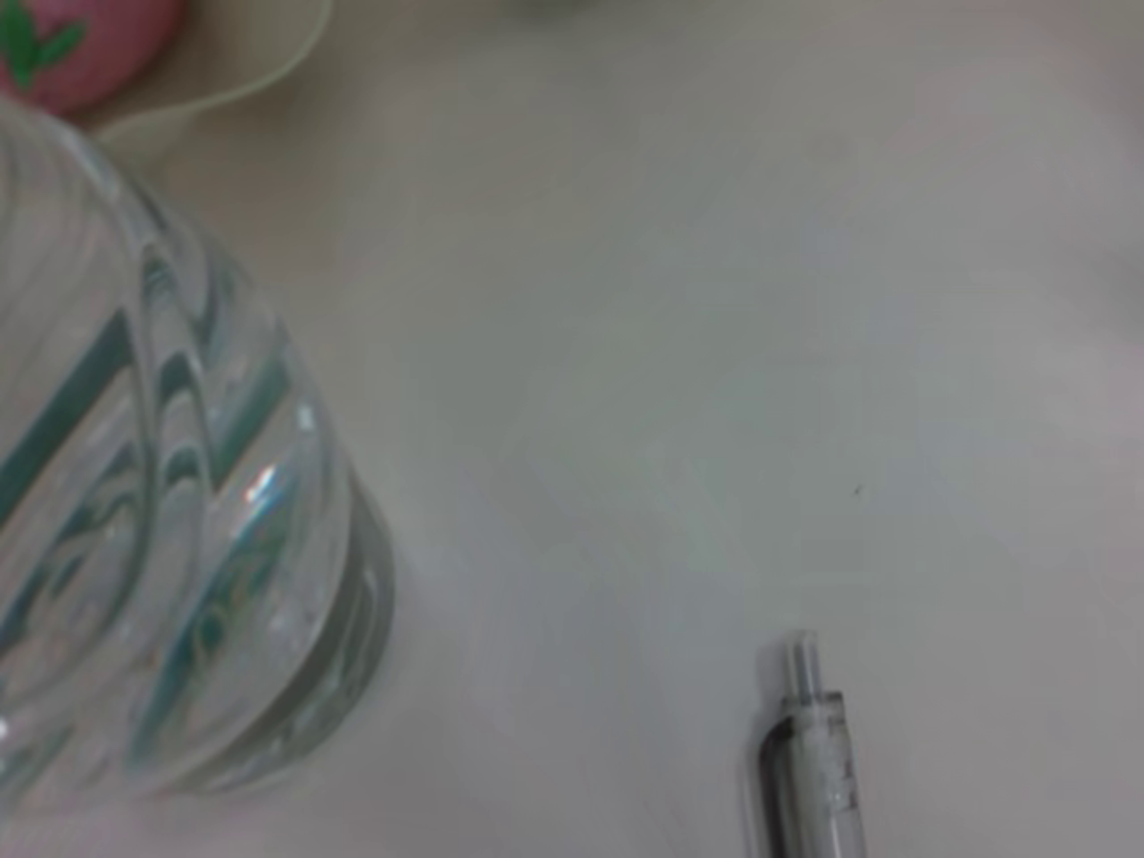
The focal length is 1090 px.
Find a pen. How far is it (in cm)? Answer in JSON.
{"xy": [808, 782], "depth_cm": 19.1}
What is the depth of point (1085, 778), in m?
0.194
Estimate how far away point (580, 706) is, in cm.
19.3
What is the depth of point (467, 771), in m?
0.189
